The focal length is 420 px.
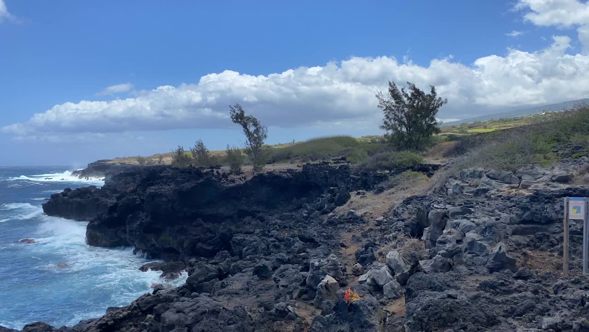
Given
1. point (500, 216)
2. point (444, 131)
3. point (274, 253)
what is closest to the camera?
point (500, 216)

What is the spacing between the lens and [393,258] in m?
8.25

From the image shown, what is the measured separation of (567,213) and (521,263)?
1.15m

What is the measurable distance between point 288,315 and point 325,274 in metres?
1.64

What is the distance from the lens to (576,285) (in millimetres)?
5453

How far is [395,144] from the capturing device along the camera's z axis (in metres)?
30.5

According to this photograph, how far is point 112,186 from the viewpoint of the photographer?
36.6 metres

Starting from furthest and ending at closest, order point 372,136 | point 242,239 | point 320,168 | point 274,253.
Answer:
point 372,136, point 320,168, point 242,239, point 274,253

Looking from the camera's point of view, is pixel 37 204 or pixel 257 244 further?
pixel 37 204

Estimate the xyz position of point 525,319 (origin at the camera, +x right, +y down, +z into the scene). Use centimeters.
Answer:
(270, 180, 495)

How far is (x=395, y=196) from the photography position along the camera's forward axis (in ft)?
56.6

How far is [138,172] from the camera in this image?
4112cm

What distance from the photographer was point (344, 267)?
976cm

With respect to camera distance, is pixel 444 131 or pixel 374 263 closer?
pixel 374 263

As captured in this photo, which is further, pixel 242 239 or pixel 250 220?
pixel 250 220

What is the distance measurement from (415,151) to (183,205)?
16.7m

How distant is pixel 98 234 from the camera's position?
2452cm

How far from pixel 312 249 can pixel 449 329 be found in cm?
767

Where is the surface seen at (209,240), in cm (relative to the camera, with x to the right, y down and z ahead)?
(-385, 335, 1905)

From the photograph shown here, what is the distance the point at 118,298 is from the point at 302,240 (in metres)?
7.26

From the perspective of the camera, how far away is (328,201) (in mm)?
20125

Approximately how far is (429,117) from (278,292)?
24.8 meters

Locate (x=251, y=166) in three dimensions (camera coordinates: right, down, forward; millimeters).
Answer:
(-3404, 54, 33062)
